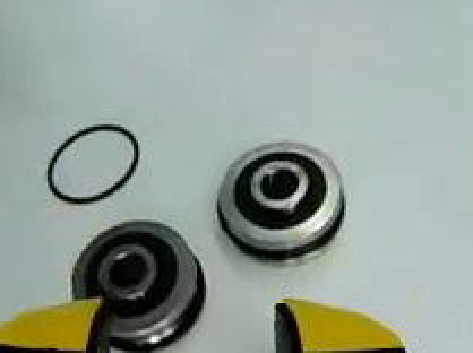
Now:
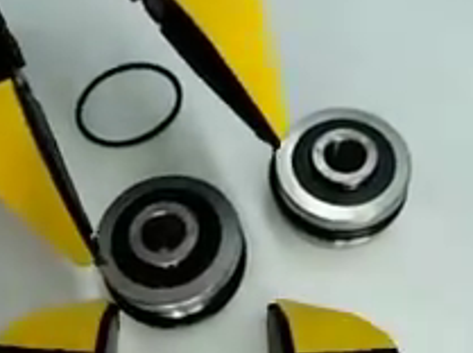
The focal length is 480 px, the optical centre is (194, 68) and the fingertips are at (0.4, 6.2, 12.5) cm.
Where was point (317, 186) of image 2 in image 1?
[259, 215]
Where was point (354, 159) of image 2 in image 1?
[288, 187]
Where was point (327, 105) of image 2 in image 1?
[261, 142]
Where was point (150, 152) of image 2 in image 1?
[113, 204]
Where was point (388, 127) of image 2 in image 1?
[317, 153]
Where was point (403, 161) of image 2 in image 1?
[334, 182]
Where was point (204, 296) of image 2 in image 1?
[169, 321]
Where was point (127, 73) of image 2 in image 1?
[89, 136]
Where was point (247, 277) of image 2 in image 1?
[208, 301]
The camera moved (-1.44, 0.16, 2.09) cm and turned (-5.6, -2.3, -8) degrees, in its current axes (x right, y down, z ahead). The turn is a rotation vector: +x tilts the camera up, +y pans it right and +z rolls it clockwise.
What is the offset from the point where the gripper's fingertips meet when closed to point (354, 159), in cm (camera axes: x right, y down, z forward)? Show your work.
Same point in image 1: (288, 187)
Lens distortion: too large to triangulate
Estimated depth ≈ 13.4 cm
Right of the camera ≈ 4.7 cm
Down from the camera ≈ 2.7 cm
Offset = (right, down, depth) − fingertips = (4.7, 2.7, 13.4) − (0.4, 6.2, 12.5) = (4.3, -3.5, 0.9) cm
Between the fingers? no
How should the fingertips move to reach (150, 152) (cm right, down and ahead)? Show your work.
Same point in image 1: (113, 204)
Lens distortion: too large to triangulate
Estimated depth ≈ 17.1 cm
Right of the camera = (x − centre x) × depth ÷ focal length = (150 − 194) × 17.1 ÷ 480 = -1.6 cm
Down from the camera = (y − centre y) × depth ÷ focal length = (152 − 68) × 17.1 ÷ 480 = 3.0 cm
Offset = (right, down, depth) − fingertips = (-1.6, 3.0, 17.1) − (0.4, 6.2, 12.5) = (-2.0, -3.2, 4.6) cm
Between the fingers? no
